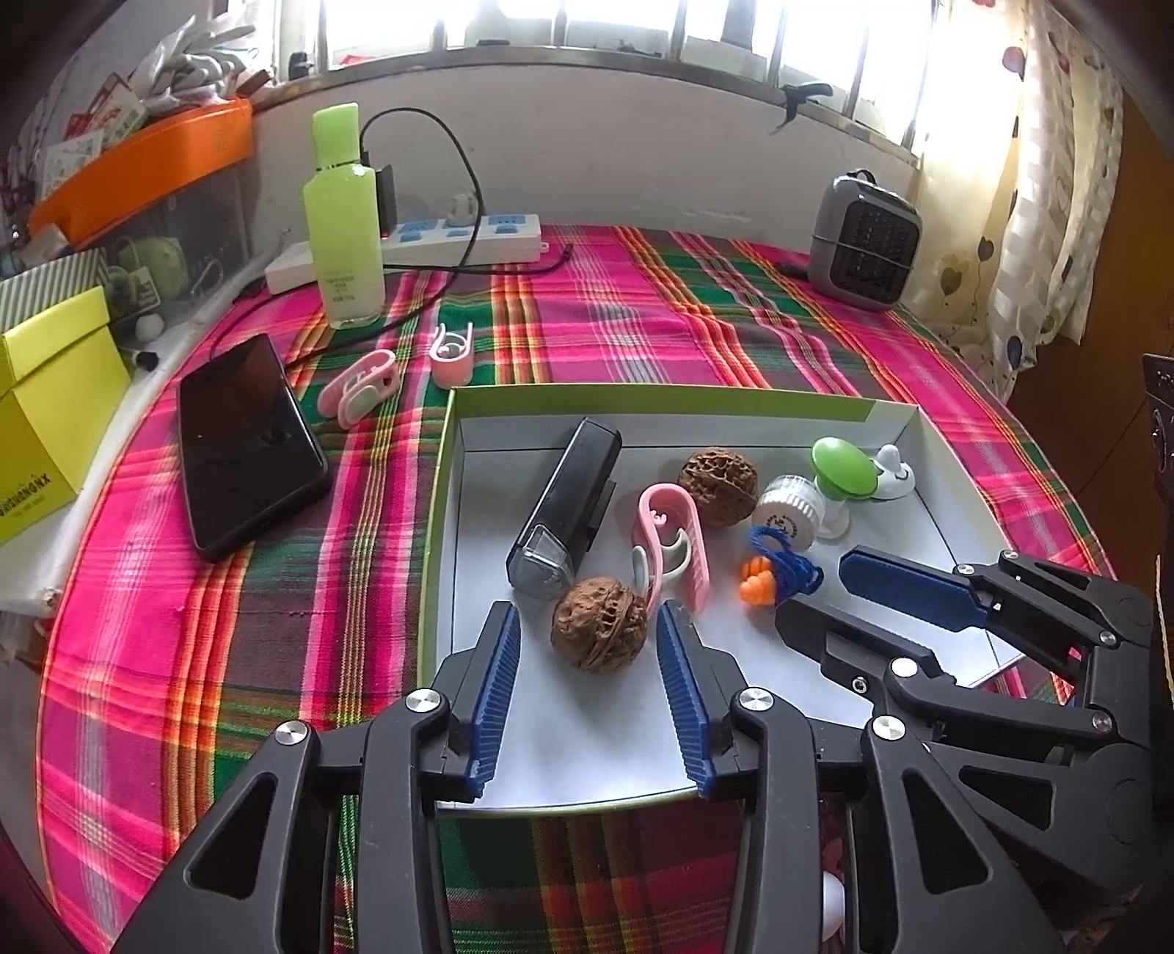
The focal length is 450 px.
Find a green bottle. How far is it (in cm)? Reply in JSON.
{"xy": [340, 194], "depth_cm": 19.5}
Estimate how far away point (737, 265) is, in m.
0.40
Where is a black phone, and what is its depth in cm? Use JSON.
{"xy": [254, 465], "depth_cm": 16.7}
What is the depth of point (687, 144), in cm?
42.6
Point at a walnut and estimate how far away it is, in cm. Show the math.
Position in the image: (601, 621)
Edges: (598, 577), (598, 672)
Apparent size = 672 - 577 = 95 px
Physical size ≈ 2.8 cm
Depth = focal length · physical size / apparent size = 450 · 2.8 / 95 = 13.3 cm
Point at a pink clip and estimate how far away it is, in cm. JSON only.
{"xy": [368, 382], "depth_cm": 20.0}
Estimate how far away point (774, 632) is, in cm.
14.9
